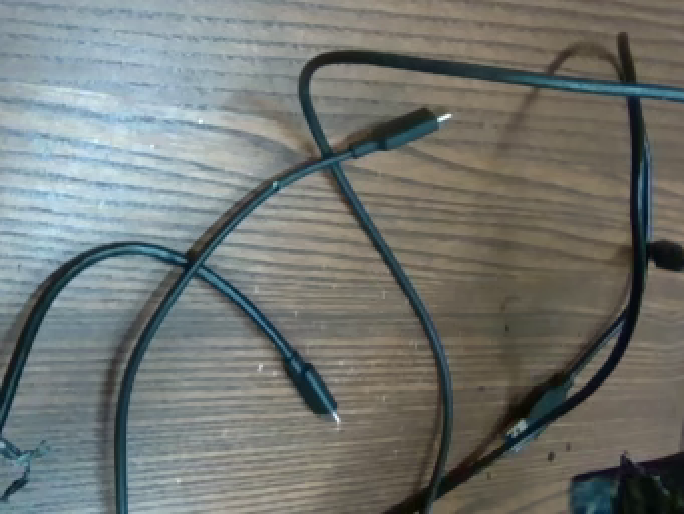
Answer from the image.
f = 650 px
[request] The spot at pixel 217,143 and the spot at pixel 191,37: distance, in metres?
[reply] Roughly 0.038 metres.
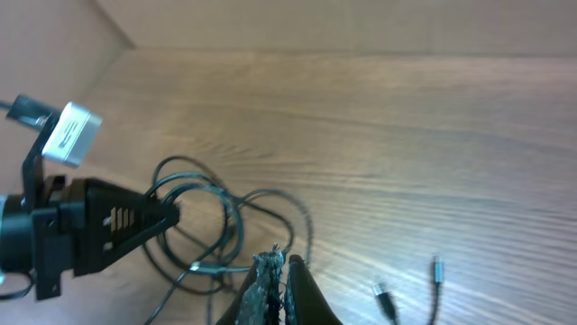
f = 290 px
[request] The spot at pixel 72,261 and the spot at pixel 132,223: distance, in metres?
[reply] Roughly 0.048 metres.
